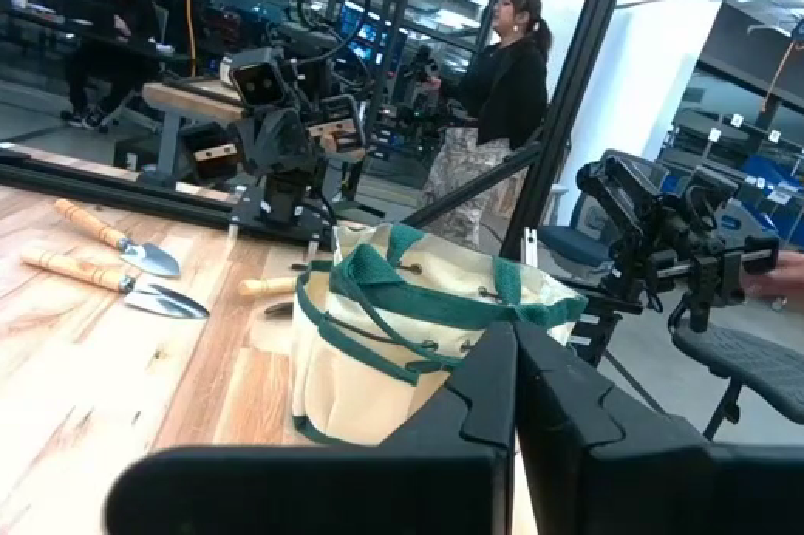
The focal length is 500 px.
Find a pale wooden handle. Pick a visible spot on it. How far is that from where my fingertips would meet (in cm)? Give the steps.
Where the fingertips would meet: pixel (515, 348), depth ≈ 11.0 cm
Pale wooden handle: pixel (82, 271), depth ≈ 43.7 cm
Forward = object depth − fingertip depth = 43.7 − 11.0 = 32.7 cm
Right of the fingertips ≈ -35.1 cm
Down from the fingertips ≈ -1.0 cm
Distance = √(forward² + right² + down²) = √(32.7² + (-35.1)² + (-1.0)²) = 48.0 cm
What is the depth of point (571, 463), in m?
0.063
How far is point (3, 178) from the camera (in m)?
0.554
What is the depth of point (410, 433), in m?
0.061
